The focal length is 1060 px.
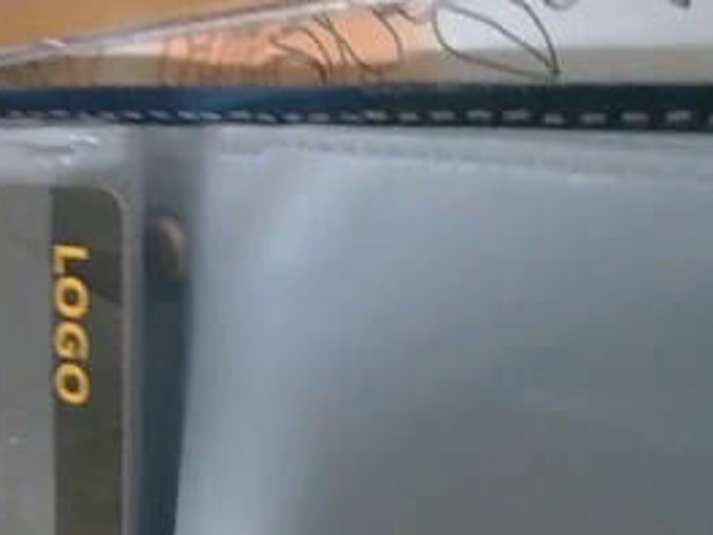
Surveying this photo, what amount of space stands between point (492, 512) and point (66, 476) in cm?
4.1

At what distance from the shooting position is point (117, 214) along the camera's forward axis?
9.7 centimetres

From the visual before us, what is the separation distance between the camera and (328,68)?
10.0cm

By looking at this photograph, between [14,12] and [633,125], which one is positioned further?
[14,12]

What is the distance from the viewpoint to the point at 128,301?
0.10 m

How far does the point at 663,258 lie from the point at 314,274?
29 mm

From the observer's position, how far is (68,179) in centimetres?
10.1

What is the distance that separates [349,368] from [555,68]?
31 mm

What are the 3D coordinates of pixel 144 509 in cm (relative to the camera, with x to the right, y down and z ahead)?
(-2.1, 2.4, 10.1)

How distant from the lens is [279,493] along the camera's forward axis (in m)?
0.10

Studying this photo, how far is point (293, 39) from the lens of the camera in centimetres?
10.2

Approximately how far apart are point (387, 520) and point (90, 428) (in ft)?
0.10

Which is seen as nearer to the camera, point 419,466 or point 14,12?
point 419,466

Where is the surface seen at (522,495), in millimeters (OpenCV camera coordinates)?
(14, 20, 92)

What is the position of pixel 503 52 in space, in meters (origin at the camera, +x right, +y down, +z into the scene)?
(0.012, -0.018, 0.093)

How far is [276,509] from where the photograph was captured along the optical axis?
100mm

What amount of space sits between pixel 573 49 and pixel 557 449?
0.03 meters

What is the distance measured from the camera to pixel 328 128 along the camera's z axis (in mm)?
97

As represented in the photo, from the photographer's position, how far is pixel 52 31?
114 mm
